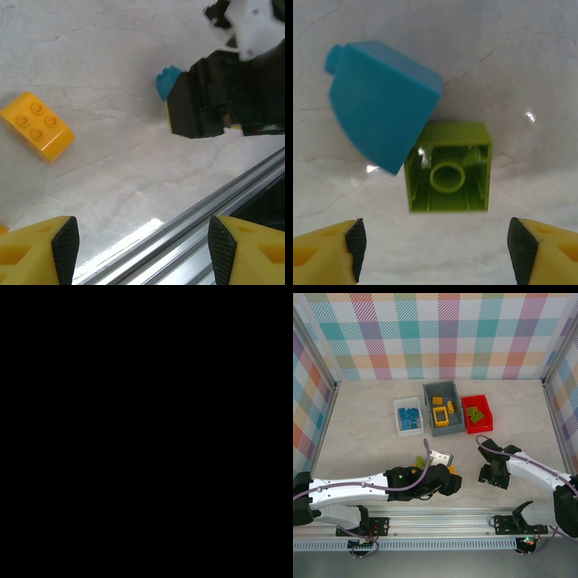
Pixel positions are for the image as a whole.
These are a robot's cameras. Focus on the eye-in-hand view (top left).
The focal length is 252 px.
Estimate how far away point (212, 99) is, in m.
0.198
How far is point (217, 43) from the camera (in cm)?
37.8
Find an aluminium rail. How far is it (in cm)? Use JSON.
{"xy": [229, 198], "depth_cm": 32.0}
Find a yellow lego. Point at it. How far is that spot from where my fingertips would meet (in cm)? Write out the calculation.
Where the fingertips would meet: pixel (144, 229), depth ≈ 9.3 cm
Yellow lego: pixel (36, 124), depth ≈ 21.0 cm
Forward = object depth - fingertip depth = 21.0 - 9.3 = 11.7 cm
Right of the fingertips ≈ -8.9 cm
Down from the fingertips ≈ -4.4 cm
Total distance = √(forward² + right² + down²) = √(11.7² + (-8.9)² + (-4.4)²) = 15.3 cm
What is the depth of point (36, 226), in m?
0.080
